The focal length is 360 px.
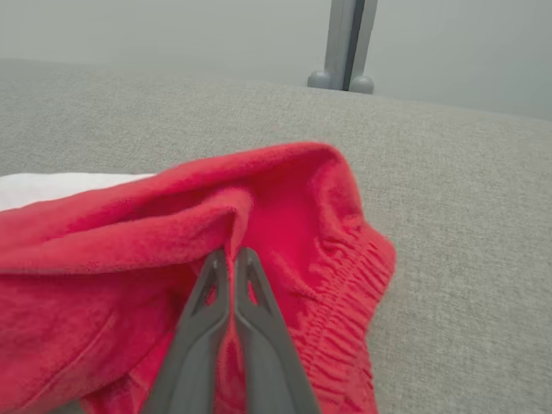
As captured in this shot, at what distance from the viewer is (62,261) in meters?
0.094

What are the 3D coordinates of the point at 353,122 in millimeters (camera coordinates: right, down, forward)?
(58, -64, 288)

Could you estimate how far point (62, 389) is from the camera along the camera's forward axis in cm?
10.0

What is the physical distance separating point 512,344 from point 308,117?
0.657 feet

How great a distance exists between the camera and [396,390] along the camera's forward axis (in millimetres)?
142

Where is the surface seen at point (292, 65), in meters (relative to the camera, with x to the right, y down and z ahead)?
(0.027, -0.250, 0.655)

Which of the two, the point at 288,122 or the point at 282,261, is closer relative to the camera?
the point at 282,261

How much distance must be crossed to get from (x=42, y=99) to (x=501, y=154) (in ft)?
1.258

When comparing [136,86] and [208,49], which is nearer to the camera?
[136,86]

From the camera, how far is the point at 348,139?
268 millimetres

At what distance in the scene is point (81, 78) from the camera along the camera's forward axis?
0.362 metres

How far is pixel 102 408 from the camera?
4.48 inches

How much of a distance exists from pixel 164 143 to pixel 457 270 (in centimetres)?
20.0

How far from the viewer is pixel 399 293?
173 millimetres

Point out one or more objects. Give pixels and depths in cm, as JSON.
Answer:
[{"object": "garment", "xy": [66, 276], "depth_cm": 9.9}]

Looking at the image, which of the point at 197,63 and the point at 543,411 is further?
the point at 197,63

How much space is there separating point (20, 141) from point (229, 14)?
47.2 cm

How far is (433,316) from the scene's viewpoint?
0.166m
